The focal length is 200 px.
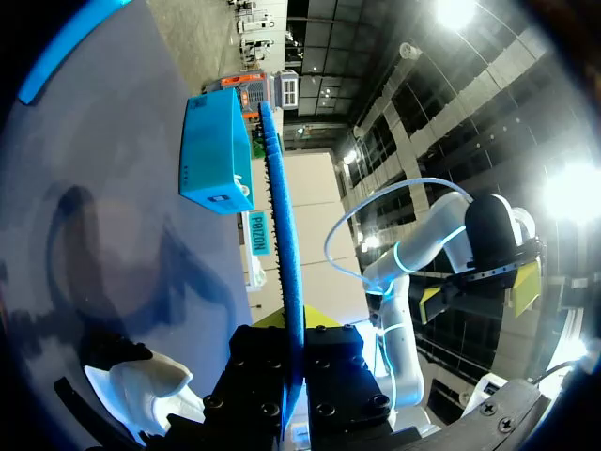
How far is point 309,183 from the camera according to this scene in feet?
8.903

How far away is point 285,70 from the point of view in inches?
96.79

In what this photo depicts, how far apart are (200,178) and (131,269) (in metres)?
0.262

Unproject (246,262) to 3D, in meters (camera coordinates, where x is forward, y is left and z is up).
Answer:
(1.876, 0.510, -0.317)

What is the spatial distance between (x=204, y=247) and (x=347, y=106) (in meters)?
8.393

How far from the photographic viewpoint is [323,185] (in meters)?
2.716

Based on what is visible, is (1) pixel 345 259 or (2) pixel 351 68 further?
(2) pixel 351 68

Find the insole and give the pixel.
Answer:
[281, 236]

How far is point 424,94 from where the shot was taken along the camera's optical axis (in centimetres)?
368.1

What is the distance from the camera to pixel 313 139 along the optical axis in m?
7.534

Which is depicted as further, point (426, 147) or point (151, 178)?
point (426, 147)

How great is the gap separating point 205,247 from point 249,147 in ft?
1.526

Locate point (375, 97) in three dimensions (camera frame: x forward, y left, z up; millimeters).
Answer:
(5456, -2679, 4659)

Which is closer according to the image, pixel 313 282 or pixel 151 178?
pixel 151 178

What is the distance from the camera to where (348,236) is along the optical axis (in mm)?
2490

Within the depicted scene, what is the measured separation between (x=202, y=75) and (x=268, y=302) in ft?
11.548

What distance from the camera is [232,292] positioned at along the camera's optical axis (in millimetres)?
752

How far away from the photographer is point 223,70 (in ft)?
10.145
